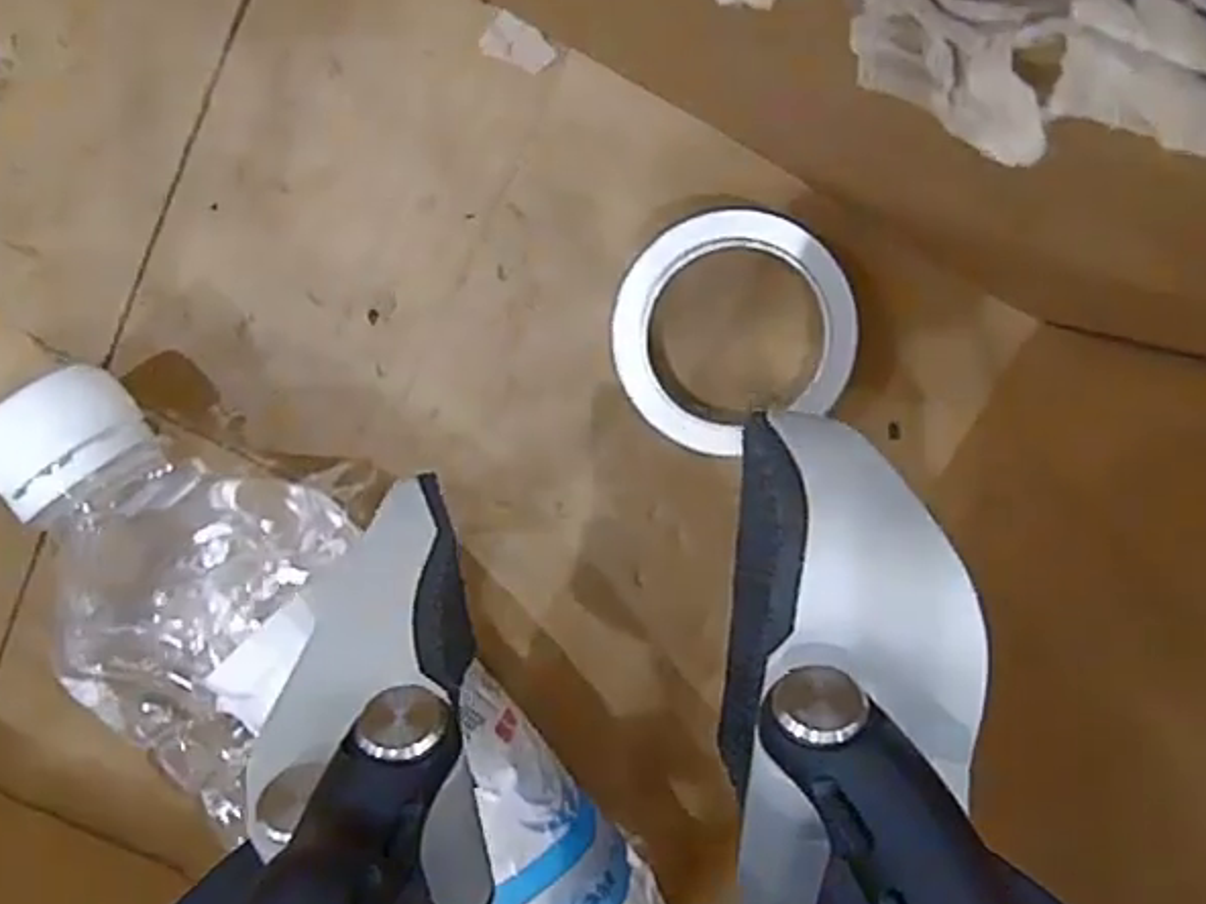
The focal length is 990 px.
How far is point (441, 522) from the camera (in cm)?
10.8
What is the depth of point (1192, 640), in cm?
12.6
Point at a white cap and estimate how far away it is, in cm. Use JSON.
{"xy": [68, 424], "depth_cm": 18.3}
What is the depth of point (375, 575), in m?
0.10
